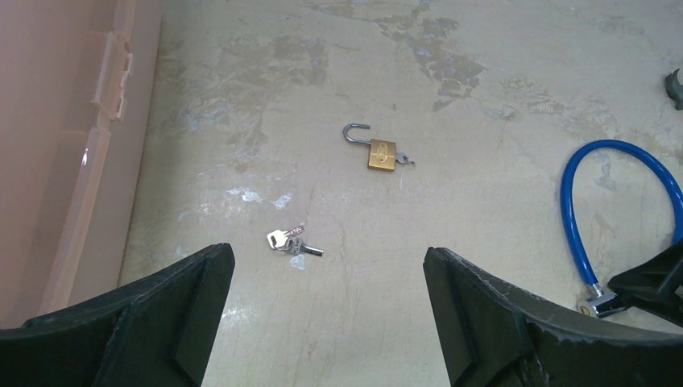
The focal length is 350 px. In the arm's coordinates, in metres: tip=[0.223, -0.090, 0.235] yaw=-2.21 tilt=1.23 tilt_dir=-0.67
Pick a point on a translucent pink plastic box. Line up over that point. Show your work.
Translucent pink plastic box: pixel (79, 44)
Going straight down, the gripper lands at: (313, 302)
Gap right in the image ≈ -0.188 m
Gap up in the image ≈ 0.169 m
Image right, in the arm's axes = (cos(yaw), sin(yaw)) = (cos(-2.21), sin(-2.21)) = (-0.597, -0.803)
Image up, in the arm's axes = (-sin(yaw), cos(yaw)) = (0.803, -0.597)
Move = gap right × image right + gap up × image up = -0.188 × (-0.597, -0.803) + 0.169 × (0.803, -0.597) = (0.248, 0.050) m
Goal = tip + move = (0.223, -0.090) + (0.248, 0.050) = (0.471, -0.040) m
Distance to move = √(0.248² + 0.050²) = 0.253 m
Lined up before moving (within 0.02 m)? 0.253 ≥ 0.02, so no
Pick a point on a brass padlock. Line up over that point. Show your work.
Brass padlock: pixel (382, 157)
Going straight down, the gripper lands at: (313, 302)
Gap right in the image ≈ 0.075 m
Gap up in the image ≈ 0.167 m
Image right, in the arm's axes = (cos(yaw), sin(yaw)) = (cos(-2.21), sin(-2.21)) = (-0.597, -0.803)
Image up, in the arm's axes = (-sin(yaw), cos(yaw)) = (0.803, -0.597)
Move = gap right × image right + gap up × image up = 0.075 × (-0.597, -0.803) + 0.167 × (0.803, -0.597) = (0.089, -0.160) m
Goal = tip + move = (0.223, -0.090) + (0.089, -0.160) = (0.312, -0.250) m
Distance to move = √(0.089² + (-0.160)²) = 0.183 m
Lined up before moving (within 0.02 m)? 0.183 ≥ 0.02, so no
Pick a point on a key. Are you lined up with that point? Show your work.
Key: pixel (278, 237)
Going straight down, the gripper lands at: (313, 302)
Gap right in the image ≈ -0.041 m
Gap up in the image ≈ 0.067 m
Image right, in the arm's axes = (cos(yaw), sin(yaw)) = (cos(-2.21), sin(-2.21)) = (-0.597, -0.803)
Image up, in the arm's axes = (-sin(yaw), cos(yaw)) = (0.803, -0.597)
Move = gap right × image right + gap up × image up = -0.041 × (-0.597, -0.803) + 0.067 × (0.803, -0.597) = (0.078, -0.007) m
Goal = tip + move = (0.223, -0.090) + (0.078, -0.007) = (0.301, -0.097) m
Distance to move = √(0.078² + (-0.007)²) = 0.078 m
Lined up (within 0.02 m)? 0.078 ≥ 0.02, so no
